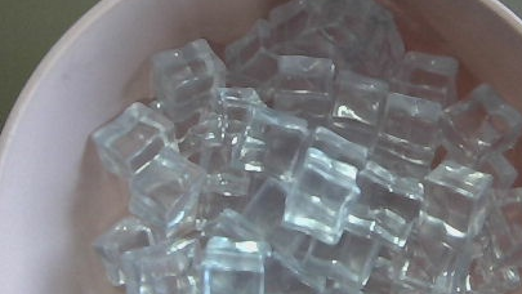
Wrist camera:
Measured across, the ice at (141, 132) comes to 2.9cm.
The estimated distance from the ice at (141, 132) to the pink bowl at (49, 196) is 4.0cm.
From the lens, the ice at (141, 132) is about 23.6cm away.
